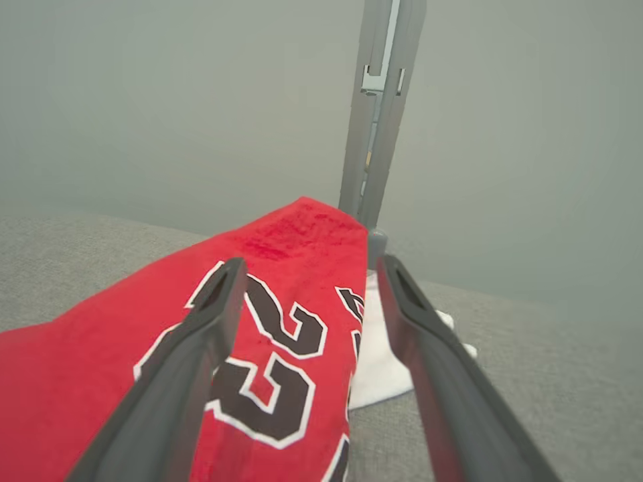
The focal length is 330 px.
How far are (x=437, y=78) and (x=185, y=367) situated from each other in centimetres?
51.0

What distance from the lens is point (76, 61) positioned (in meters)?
0.525

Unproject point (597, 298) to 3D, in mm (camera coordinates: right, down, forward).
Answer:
(490, 103, 603)

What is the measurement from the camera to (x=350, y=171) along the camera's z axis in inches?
22.13

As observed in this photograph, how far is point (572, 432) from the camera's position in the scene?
201 millimetres

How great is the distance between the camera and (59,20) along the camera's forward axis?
0.493m

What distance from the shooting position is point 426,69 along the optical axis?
46.4 centimetres

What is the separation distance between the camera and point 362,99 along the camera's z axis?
19.58 inches

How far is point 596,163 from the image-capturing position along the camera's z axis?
486mm

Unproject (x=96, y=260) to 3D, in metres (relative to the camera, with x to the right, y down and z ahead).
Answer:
(-0.205, 0.018, 0.284)

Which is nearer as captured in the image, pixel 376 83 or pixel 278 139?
pixel 376 83

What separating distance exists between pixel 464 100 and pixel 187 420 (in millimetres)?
527

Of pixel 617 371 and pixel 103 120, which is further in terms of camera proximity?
pixel 103 120

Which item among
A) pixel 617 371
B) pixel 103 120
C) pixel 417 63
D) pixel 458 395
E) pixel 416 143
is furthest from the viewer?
pixel 103 120

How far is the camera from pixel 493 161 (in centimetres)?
51.2

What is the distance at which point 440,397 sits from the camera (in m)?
0.067

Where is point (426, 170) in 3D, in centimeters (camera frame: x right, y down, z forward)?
(16.7, -11.3, 54.0)

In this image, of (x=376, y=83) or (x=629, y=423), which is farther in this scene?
(x=376, y=83)

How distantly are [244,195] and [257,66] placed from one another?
22.4 cm

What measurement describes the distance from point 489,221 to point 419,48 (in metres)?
0.296

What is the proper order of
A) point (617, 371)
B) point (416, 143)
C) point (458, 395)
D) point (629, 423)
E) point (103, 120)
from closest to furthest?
1. point (458, 395)
2. point (629, 423)
3. point (617, 371)
4. point (416, 143)
5. point (103, 120)

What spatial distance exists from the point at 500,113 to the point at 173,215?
0.605 m

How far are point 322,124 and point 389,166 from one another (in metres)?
0.129
